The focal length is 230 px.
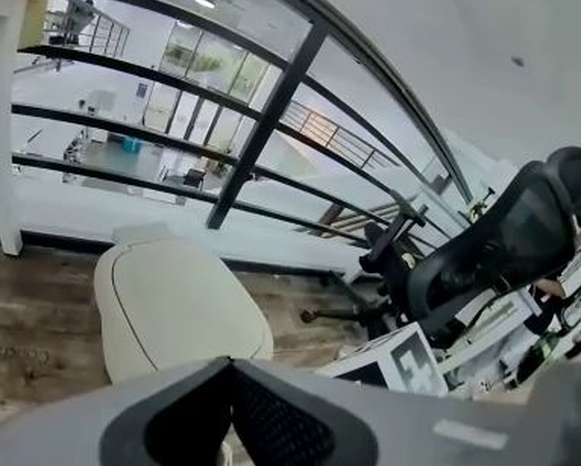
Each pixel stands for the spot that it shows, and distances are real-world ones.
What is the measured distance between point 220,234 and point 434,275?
831 millimetres

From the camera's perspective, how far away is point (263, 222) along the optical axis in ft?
4.098

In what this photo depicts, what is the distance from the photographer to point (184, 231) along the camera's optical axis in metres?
0.836

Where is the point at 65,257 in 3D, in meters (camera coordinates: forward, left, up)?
(0.517, 0.728, -0.074)

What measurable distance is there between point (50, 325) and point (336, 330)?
115.7cm

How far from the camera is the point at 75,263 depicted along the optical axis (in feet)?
1.730

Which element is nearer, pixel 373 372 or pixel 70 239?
pixel 373 372

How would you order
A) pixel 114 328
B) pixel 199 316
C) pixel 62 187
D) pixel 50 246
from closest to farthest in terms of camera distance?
pixel 114 328 → pixel 199 316 → pixel 50 246 → pixel 62 187

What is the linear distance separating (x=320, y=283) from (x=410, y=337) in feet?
3.866

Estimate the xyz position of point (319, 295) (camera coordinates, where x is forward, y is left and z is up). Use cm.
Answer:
(123.6, -16.2, -33.1)

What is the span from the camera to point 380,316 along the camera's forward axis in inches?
42.88

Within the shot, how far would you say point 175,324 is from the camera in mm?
251

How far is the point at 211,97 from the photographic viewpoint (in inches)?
23.81

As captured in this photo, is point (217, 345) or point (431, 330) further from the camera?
point (431, 330)

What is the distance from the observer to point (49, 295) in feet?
1.335

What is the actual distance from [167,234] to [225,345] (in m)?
0.219

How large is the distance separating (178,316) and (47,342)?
49.1 centimetres

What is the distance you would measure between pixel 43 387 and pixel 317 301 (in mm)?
1159

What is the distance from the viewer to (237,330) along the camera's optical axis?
0.309 metres

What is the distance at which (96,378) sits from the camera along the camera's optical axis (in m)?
0.365

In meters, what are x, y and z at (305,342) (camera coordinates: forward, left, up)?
(0.925, -0.079, -0.456)

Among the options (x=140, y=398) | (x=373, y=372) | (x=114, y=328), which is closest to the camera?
(x=140, y=398)

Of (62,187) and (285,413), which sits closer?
(285,413)
